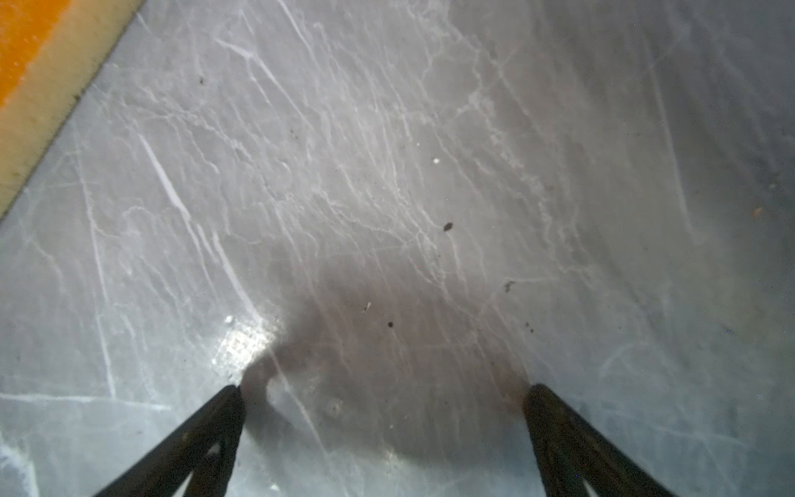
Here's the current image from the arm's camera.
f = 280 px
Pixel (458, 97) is 0.0 cm above the work surface.
